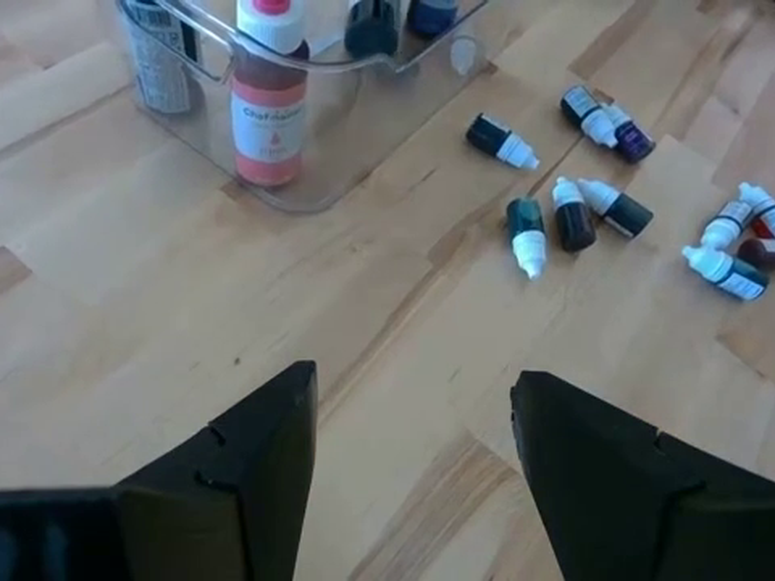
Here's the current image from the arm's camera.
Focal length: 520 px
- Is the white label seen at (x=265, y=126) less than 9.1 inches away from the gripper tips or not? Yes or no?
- yes
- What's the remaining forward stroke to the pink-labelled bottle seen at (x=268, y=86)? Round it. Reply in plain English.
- About 6 inches, forward only.
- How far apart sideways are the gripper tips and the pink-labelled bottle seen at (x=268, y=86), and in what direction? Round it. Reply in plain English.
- I'd say 2 inches to the left.
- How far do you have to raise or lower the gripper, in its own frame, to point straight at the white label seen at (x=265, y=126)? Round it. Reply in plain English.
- The gripper should go 2 inches up.
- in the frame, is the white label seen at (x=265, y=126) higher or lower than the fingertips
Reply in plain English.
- The white label seen at (x=265, y=126) is higher in the frame.
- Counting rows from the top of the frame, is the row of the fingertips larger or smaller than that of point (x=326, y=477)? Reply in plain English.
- The row number is smaller for the fingertips.
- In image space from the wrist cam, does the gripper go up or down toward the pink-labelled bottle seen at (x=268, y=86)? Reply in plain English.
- Move up in the image.
